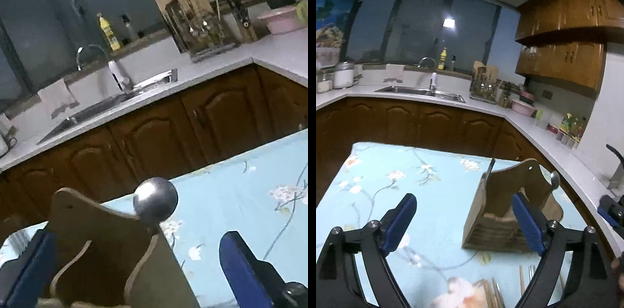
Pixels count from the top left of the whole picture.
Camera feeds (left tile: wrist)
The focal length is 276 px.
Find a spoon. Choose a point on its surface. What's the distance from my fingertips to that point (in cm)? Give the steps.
Where the fingertips would meet: at (136, 236), depth ≈ 12.9 cm
Spoon: at (156, 198), depth ≈ 20.7 cm
Forward = object depth - fingertip depth = 20.7 - 12.9 = 7.8 cm
Right of the fingertips ≈ 1.5 cm
Down from the fingertips ≈ -0.8 cm
Distance = √(forward² + right² + down²) = √(7.8² + 1.5² + (-0.8)²) = 8.0 cm
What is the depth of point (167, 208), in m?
0.204
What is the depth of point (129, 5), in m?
1.630
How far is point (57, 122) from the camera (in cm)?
185.9
